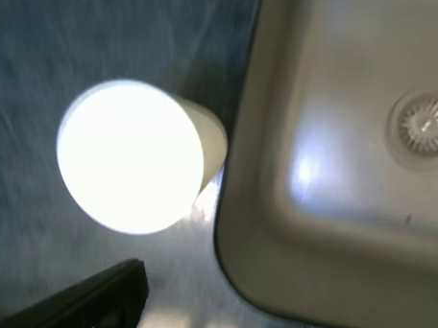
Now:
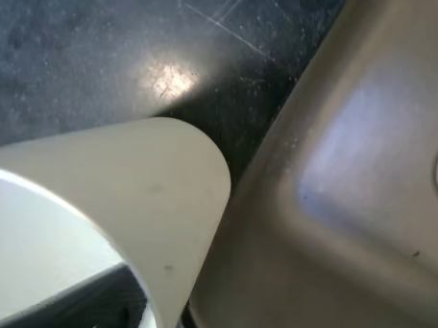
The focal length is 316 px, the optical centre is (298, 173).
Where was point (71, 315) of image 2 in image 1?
on the gripper
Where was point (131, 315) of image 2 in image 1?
on the gripper
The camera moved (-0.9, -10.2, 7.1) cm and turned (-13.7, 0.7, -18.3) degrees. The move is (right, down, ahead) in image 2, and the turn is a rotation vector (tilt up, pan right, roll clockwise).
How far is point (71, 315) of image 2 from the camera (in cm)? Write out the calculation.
In image 1: it moves with the camera, so can't triangulate
Depth by eye ≈ 6.7 cm
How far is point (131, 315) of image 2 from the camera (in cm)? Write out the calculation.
In image 1: it moves with the camera, so can't triangulate
Depth by eye ≈ 8.7 cm
